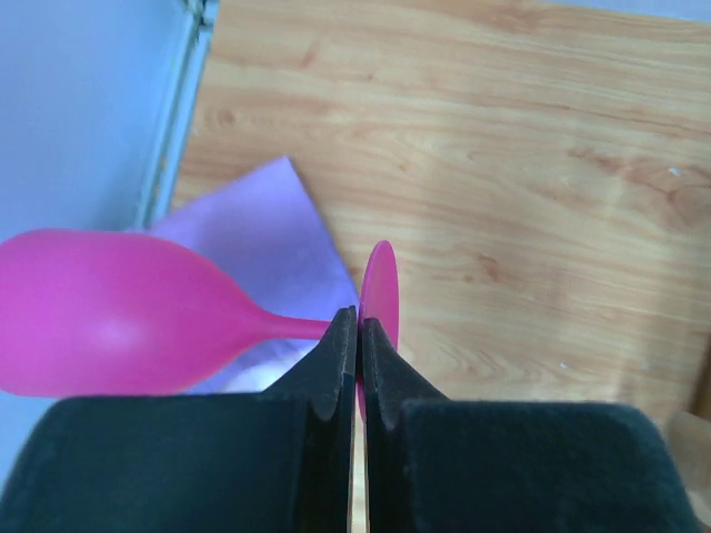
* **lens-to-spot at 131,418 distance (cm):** 3.3
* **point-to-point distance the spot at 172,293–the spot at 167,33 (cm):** 36.8
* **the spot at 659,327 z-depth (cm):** 34.6
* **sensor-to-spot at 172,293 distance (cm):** 17.4
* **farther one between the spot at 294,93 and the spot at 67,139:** spot at 294,93
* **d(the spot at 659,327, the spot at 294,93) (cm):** 36.7
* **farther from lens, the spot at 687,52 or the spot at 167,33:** spot at 167,33
